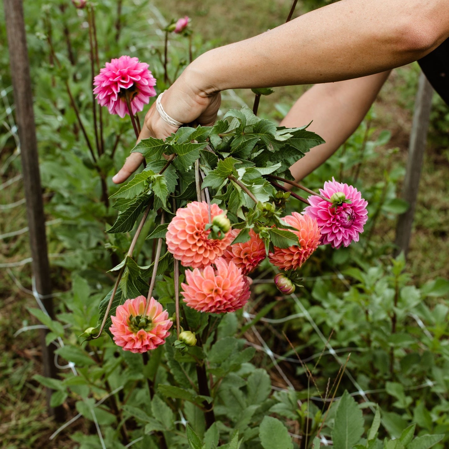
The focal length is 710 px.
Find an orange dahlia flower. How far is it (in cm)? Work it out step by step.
Location: (216, 287)
Edges: (181, 292), (249, 286)
Apparent size = √((249 − 181)² + (292 − 286)²) = 68 px
True size ≈ 8.6 cm
Depth = focal length × true size ÷ apparent size = 710 × 8.6 ÷ 68 = 89.8 cm
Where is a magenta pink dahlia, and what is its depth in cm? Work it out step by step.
Location: (340, 214)
Edges: (329, 181), (347, 245)
Apparent size = √((347 − 329)² + (245 − 181)²) = 66 px
True size ≈ 9.2 cm
Depth = focal length × true size ÷ apparent size = 710 × 9.2 ÷ 66 = 99.0 cm
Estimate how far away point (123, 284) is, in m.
0.99
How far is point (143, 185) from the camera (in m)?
1.00
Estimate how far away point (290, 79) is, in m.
1.04
